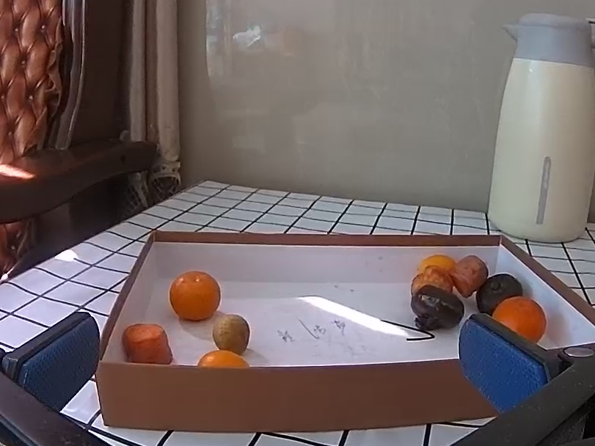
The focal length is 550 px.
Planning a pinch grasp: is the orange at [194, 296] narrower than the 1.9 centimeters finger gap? no
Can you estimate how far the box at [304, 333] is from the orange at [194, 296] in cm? Estimated: 8.7 centimeters.
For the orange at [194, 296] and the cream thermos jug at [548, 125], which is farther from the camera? The cream thermos jug, it's more distant.
